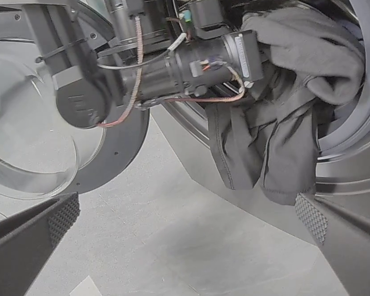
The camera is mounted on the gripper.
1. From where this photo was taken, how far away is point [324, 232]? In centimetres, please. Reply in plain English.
The depth of point [324, 232] is 8.5cm.
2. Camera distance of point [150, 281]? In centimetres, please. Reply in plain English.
Measured from the camera, point [150, 281] is 57.1cm away.
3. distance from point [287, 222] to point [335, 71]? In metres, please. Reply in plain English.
The 3D distance between point [287, 222] and point [335, 71] comes to 0.398m.
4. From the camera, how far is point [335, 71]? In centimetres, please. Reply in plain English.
In camera coordinates, point [335, 71] has a depth of 15.9cm.
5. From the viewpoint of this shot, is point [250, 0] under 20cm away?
no
